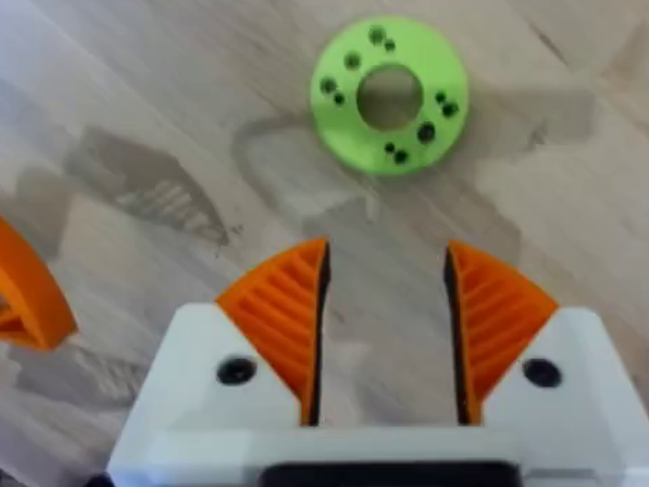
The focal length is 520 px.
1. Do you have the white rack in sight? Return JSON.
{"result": false}
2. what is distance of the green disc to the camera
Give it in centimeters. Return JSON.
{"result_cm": 30.0}
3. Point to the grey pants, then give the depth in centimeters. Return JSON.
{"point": null, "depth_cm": null}
